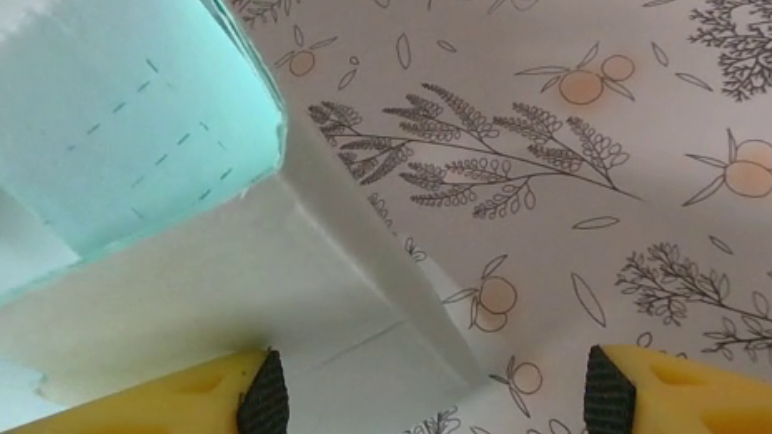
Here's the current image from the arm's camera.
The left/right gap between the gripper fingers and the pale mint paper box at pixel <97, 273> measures 1.6 inches to the left.
